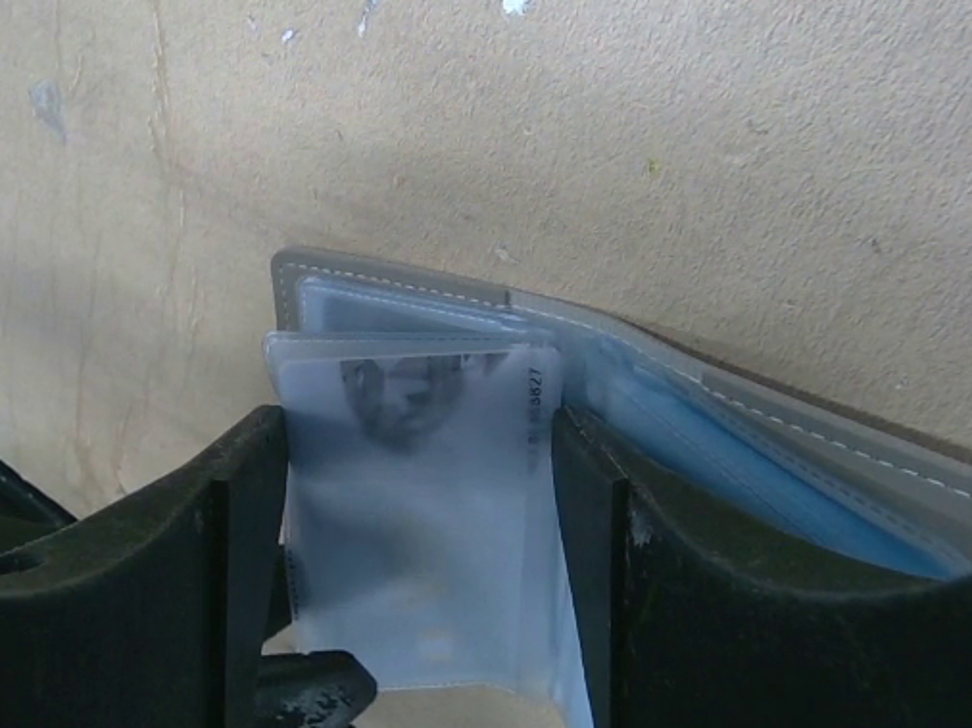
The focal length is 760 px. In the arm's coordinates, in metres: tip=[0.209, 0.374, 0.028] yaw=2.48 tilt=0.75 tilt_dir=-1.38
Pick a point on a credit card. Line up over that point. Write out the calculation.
Credit card: at (425, 379)
Going straight down, the gripper lands at: (422, 420)
Error right in the picture: about 0.002 m
Error up in the picture: about 0.010 m
Picture right, in the arm's axes = (cos(yaw), sin(yaw)) = (cos(2.48), sin(2.48)) = (-0.789, 0.614)
Picture up, in the arm's axes = (-sin(yaw), cos(yaw)) = (-0.614, -0.789)
Move = error right * picture right + error up * picture up = 0.002 * (-0.789, 0.614) + 0.010 * (-0.614, -0.789) = (-0.008, -0.007) m
Goal = tip + move = (0.209, 0.374) + (-0.008, -0.007) = (0.201, 0.367) m
Distance to move = sqrt((-0.008)^2 + (-0.007)^2) = 0.011 m
Lined up before moving (within 0.02 m)? 0.011 < 0.02, so yes
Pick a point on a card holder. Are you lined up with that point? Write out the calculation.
Card holder: at (377, 283)
Going straight down, the gripper lands at: (422, 420)
Error right in the picture: about -0.022 m
Error up in the picture: about 0.021 m
Picture right, in the arm's axes = (cos(yaw), sin(yaw)) = (cos(2.48), sin(2.48)) = (-0.789, 0.614)
Picture up, in the arm's axes = (-sin(yaw), cos(yaw)) = (-0.614, -0.789)
Move = error right * picture right + error up * picture up = -0.022 * (-0.789, 0.614) + 0.021 * (-0.614, -0.789) = (0.004, -0.030) m
Goal = tip + move = (0.209, 0.374) + (0.004, -0.030) = (0.213, 0.344) m
Distance to move = sqrt(0.004^2 + (-0.030)^2) = 0.030 m
Lined up (within 0.02 m)? 0.030 >= 0.02, so no
